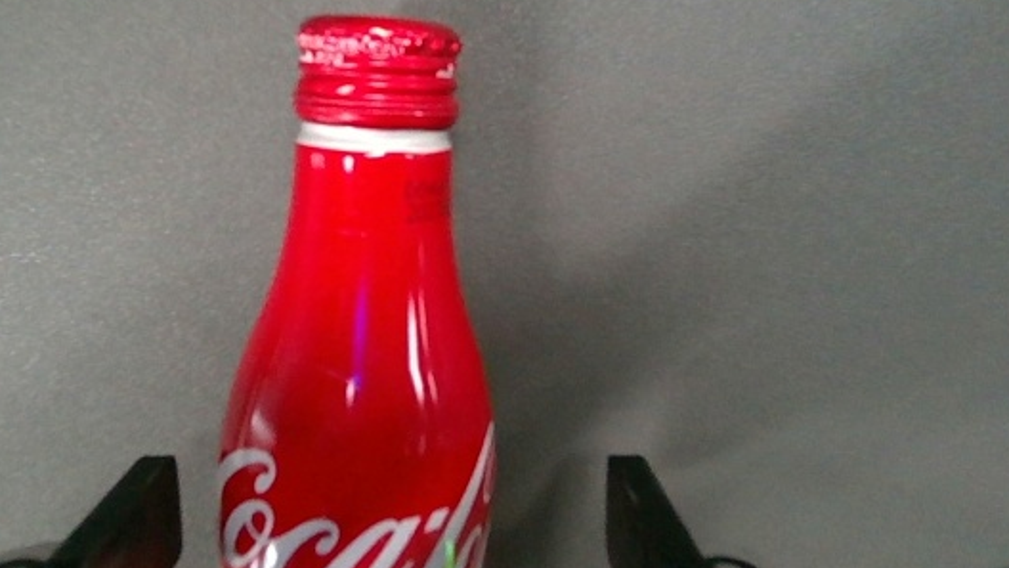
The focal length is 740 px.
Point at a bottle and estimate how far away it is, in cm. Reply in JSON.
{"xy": [356, 446], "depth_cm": 11.9}
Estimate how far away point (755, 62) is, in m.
0.146
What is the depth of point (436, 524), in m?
0.122
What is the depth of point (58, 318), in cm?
16.1
